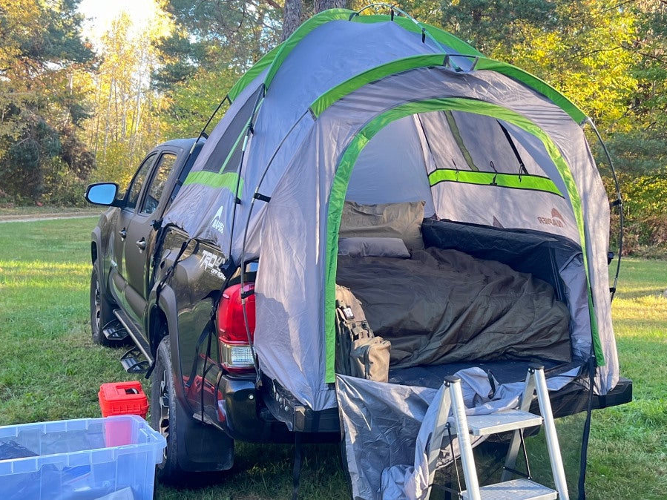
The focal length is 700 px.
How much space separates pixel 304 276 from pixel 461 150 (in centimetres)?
293

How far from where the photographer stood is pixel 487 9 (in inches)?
628

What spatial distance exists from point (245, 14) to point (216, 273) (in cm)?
1812

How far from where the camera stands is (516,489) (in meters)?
2.87

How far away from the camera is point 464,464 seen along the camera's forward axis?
2.68m

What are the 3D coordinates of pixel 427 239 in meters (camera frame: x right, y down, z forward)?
(0.76, -0.08, 5.67)

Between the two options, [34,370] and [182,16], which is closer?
[34,370]

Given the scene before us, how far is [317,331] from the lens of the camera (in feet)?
9.58

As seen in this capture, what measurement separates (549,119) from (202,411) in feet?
7.01

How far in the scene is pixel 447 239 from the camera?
5.41m

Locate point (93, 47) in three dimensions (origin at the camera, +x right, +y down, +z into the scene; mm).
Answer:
(-11096, -9409, 33153)

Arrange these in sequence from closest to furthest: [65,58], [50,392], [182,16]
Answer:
[50,392], [182,16], [65,58]

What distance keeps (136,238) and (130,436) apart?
1837 millimetres

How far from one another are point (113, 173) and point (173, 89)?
8334mm

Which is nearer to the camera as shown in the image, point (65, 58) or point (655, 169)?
point (655, 169)

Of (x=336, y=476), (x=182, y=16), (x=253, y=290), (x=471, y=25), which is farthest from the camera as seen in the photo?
(x=182, y=16)

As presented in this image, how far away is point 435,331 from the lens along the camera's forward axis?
12.2ft

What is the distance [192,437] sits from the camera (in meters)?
3.31

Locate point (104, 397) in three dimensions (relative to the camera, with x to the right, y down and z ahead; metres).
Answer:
(-1.24, 0.80, 3.89)

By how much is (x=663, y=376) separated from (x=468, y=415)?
140 inches

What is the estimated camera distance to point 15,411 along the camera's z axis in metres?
4.66

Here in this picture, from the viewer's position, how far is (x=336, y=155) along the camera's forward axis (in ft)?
9.98

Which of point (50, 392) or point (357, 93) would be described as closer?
point (357, 93)
